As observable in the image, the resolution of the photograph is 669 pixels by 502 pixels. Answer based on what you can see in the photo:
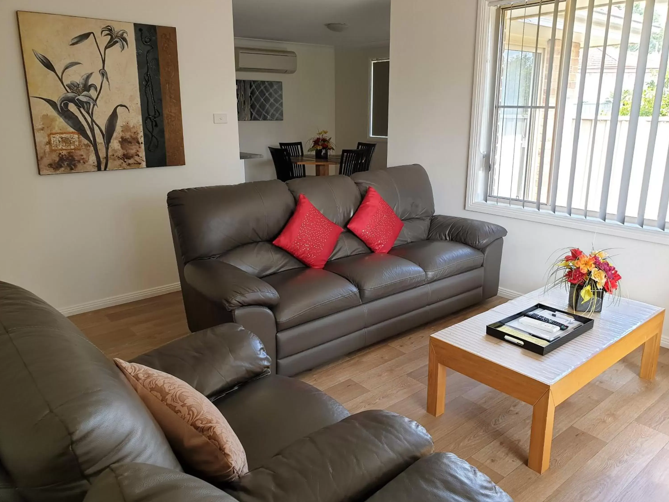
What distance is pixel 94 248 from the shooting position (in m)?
3.71

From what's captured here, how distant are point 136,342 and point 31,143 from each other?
1.50m

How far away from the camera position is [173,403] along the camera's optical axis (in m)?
1.26

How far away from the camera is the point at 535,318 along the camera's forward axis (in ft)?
8.07

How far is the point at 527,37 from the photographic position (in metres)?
3.60

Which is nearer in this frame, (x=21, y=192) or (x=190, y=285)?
(x=190, y=285)

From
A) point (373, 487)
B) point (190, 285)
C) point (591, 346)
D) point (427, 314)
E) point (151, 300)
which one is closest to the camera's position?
point (373, 487)

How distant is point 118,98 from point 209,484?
3337 millimetres

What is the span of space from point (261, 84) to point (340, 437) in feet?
23.4

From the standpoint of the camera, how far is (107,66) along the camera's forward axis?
3.50m

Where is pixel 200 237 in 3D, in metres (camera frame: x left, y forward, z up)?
(0.77, 2.88, 0.07)

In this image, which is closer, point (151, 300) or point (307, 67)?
point (151, 300)

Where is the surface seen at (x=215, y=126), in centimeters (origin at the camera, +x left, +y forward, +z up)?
(98, 411, 102)

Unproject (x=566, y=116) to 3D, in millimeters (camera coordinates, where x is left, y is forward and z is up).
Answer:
(-1600, 3460, 926)

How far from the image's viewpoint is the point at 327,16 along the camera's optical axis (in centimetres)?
566

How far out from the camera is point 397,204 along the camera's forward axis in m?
3.84

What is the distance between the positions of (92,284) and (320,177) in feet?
6.19

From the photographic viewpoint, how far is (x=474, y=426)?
2.34 metres

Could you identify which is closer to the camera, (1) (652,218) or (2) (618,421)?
(2) (618,421)

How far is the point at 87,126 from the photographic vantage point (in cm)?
349

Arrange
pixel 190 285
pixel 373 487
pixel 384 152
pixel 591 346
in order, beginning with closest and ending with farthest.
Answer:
pixel 373 487 < pixel 591 346 < pixel 190 285 < pixel 384 152

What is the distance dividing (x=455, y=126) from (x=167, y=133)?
7.56 ft

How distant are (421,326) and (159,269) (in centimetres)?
214
